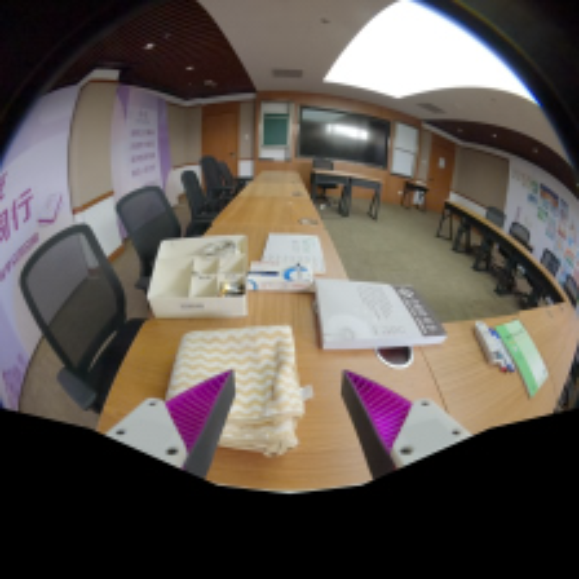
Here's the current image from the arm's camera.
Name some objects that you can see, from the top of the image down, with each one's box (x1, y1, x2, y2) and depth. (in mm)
- large black screen: [300, 106, 390, 168]; 4415 mm
- black mesh chair: [199, 155, 235, 209]; 2270 mm
- black mesh chair: [220, 160, 251, 194]; 2639 mm
- black mesh chair: [181, 171, 220, 235]; 1756 mm
- black mesh chair: [116, 186, 181, 292]; 1042 mm
- white thick book: [261, 233, 326, 274]; 717 mm
- white storage box: [147, 235, 248, 318]; 445 mm
- white thick book: [315, 279, 447, 349]; 450 mm
- yellow striped cloth: [165, 326, 305, 455]; 248 mm

